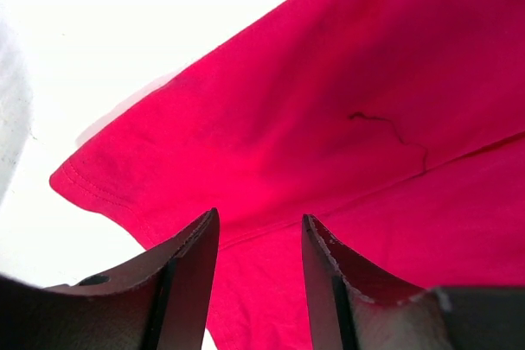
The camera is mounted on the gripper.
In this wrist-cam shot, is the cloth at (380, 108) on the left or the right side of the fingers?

right

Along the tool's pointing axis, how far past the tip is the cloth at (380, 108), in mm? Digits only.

50

